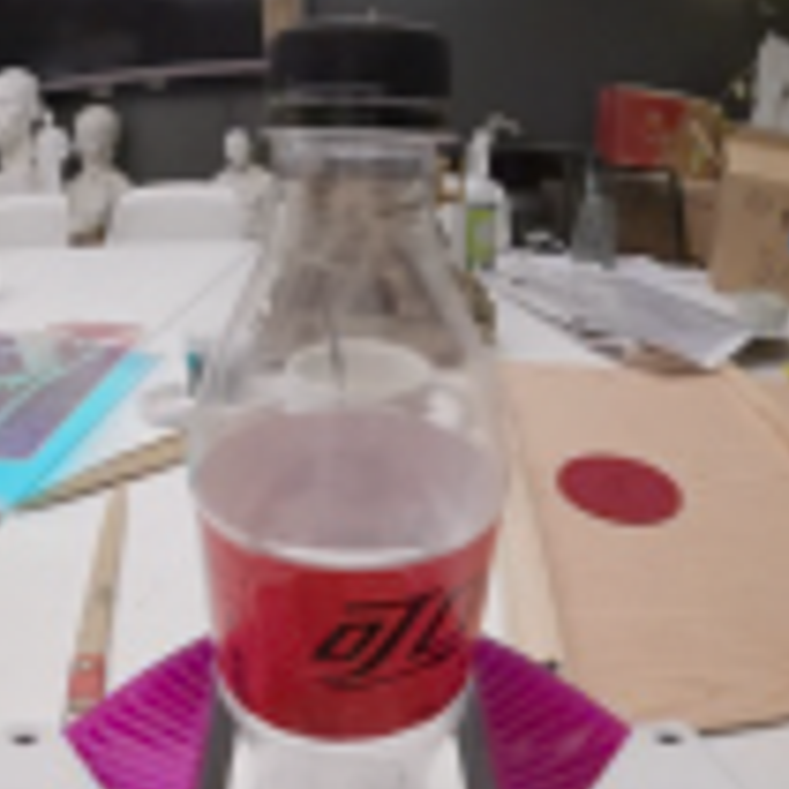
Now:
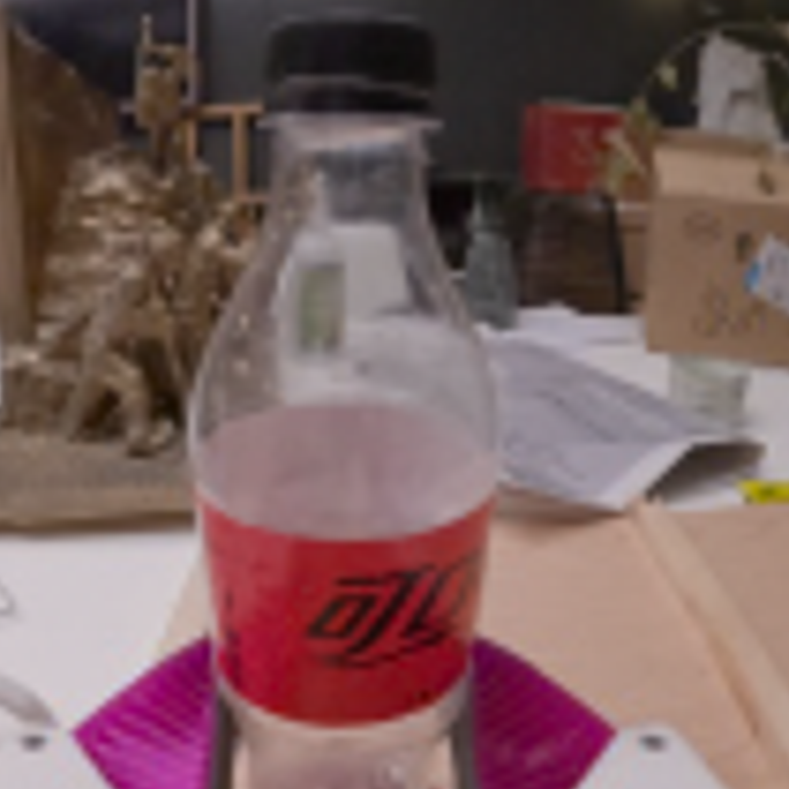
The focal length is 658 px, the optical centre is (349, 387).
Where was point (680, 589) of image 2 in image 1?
[752, 405]
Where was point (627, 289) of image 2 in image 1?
[687, 252]
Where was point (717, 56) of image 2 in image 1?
[772, 54]
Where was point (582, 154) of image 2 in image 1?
[651, 133]
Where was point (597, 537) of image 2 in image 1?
[698, 383]
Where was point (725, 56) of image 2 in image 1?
[779, 54]
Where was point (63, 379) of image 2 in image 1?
hidden
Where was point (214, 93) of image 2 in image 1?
hidden
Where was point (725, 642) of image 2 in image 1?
[781, 424]
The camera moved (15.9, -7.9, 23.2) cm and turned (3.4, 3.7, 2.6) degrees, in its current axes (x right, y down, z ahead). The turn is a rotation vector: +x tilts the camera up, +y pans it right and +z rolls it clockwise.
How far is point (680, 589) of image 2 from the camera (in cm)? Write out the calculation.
Same point in image 1: (752, 405)
Lens distortion: too large to triangulate
Estimated depth ≈ 32.0 cm
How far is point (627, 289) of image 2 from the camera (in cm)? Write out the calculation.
Same point in image 1: (687, 252)
Lens distortion: too large to triangulate
Estimated depth ≈ 182.9 cm
